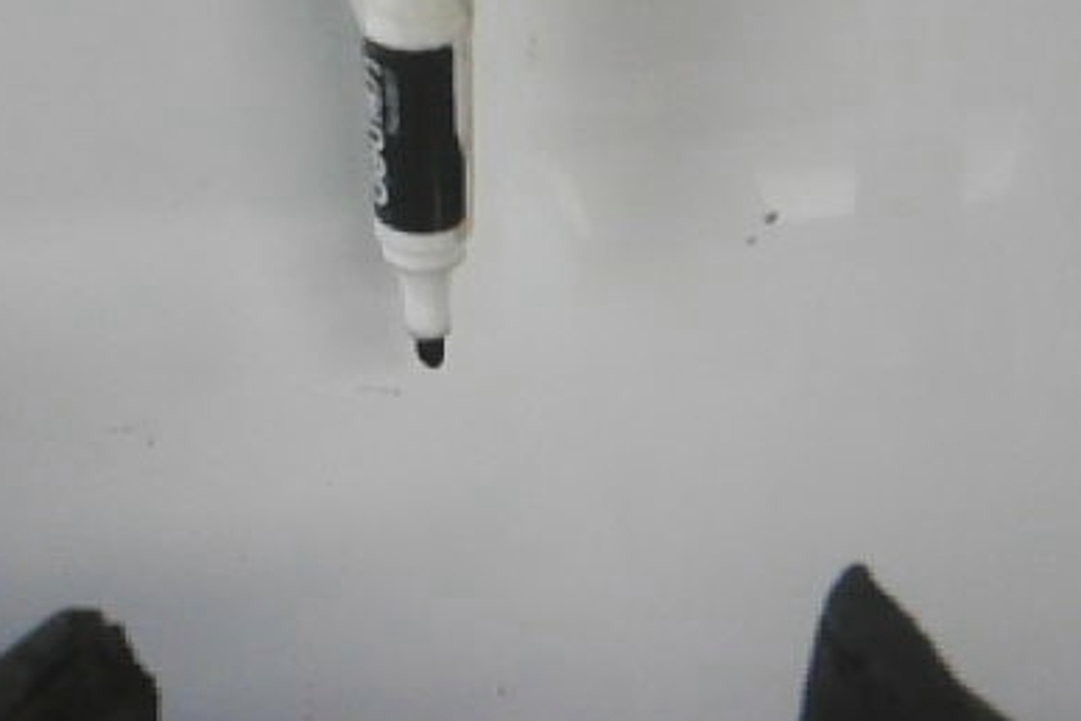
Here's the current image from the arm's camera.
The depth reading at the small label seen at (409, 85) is 180 millimeters.
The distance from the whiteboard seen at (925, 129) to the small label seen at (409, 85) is 95 millimeters.
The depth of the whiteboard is 226 millimeters.
